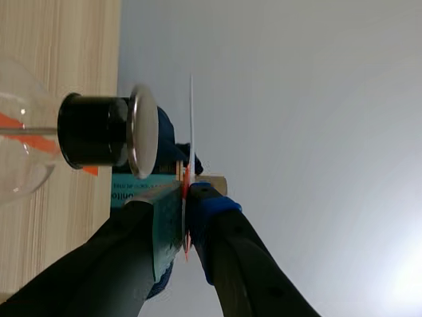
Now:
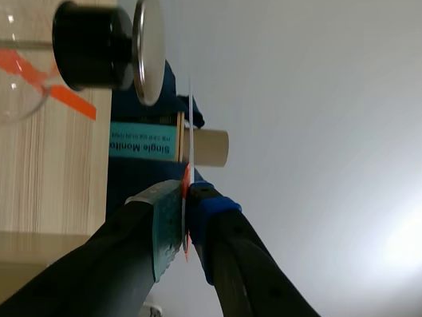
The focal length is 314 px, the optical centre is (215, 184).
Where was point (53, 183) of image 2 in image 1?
[56, 239]
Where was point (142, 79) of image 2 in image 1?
[136, 159]
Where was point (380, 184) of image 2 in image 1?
[382, 218]
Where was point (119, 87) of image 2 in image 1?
[115, 164]
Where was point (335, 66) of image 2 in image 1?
[326, 108]
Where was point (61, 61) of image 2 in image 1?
[64, 144]
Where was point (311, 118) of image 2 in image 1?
[307, 157]
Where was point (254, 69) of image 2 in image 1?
[249, 114]
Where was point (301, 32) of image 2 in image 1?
[292, 78]
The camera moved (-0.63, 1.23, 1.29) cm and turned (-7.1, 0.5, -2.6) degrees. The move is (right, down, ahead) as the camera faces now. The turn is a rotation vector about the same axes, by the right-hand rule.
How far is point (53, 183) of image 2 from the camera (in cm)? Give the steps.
Match in image 1: (56, 239)
Lens distortion: small
Without the rotation = (56, 239) rotated by (7.1, -0.5, 2.6) degrees = (53, 192)
Disparity in y = 192 - 183 = 9 px, too small to triangulate
Depth by eye ≈ 34.7 cm
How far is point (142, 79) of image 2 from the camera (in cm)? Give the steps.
Match in image 1: (136, 159)
Lens distortion: small
Without the rotation = (136, 159) rotated by (7.1, -0.5, 2.6) degrees = (134, 115)
Disparity in y = 115 - 79 = 36 px
Pixels from centre = 115 - 184 = -69 px
Depth = (focal length * move down - pixels from centre * move ahead) / disparity = (314 * 1.23 - (-69) * 1.29) / 36 = (386.22 - (-89.01)) / 36 = 475.23 / 36 = 13.2 cm
